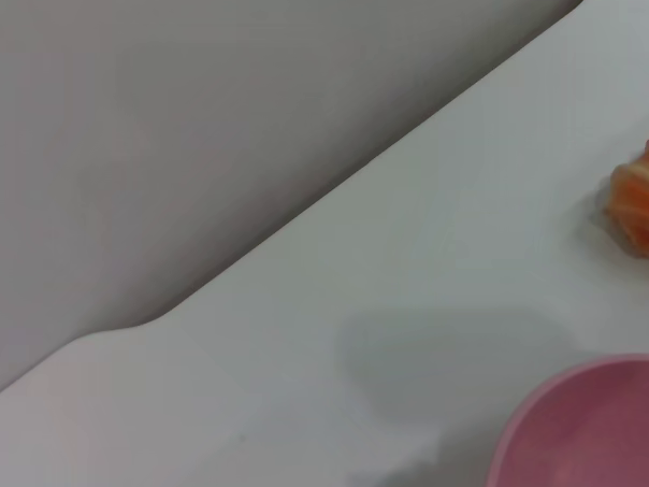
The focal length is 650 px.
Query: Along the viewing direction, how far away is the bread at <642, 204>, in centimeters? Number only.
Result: 30.4
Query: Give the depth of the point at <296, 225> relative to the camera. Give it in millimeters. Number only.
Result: 381
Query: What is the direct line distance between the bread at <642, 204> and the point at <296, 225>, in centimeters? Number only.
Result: 17.8
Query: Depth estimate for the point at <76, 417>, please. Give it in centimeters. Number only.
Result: 35.7
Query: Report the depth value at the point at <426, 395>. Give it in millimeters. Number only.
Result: 314
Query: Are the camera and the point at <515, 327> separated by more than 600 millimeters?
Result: no
